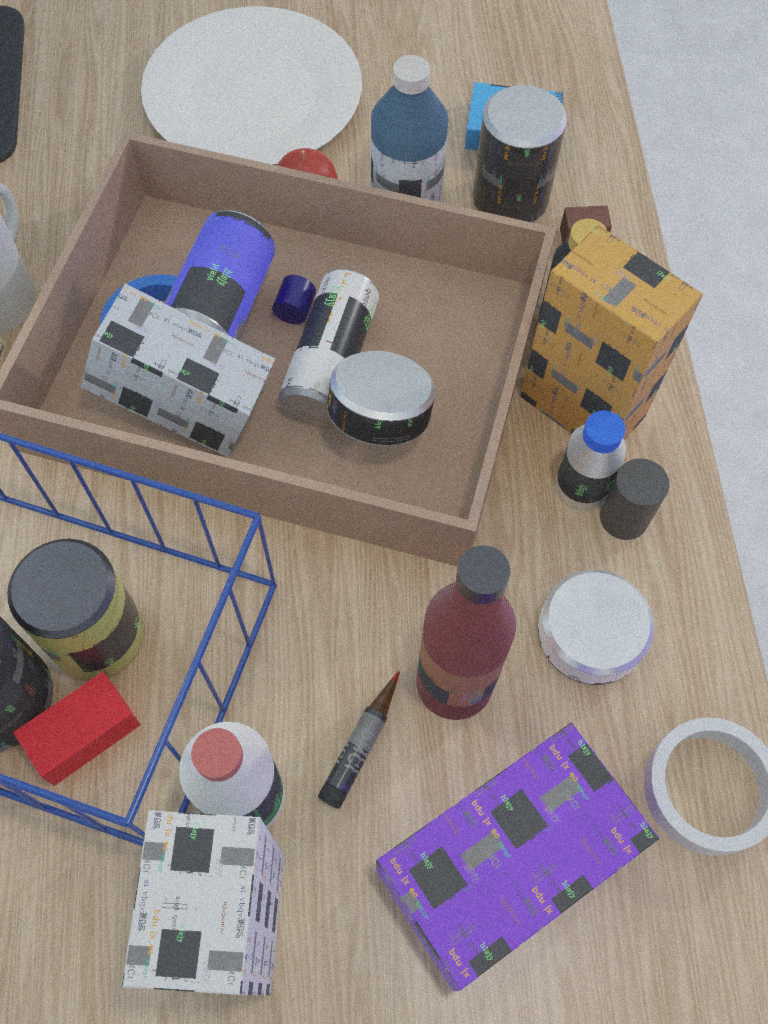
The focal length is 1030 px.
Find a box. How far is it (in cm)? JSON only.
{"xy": [175, 370], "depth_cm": 79.7}
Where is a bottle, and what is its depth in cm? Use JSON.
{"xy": [232, 773], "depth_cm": 62.3}
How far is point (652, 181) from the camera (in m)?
1.928
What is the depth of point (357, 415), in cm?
79.6
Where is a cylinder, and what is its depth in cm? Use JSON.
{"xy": [634, 498], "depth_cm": 79.1}
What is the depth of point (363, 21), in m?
1.105
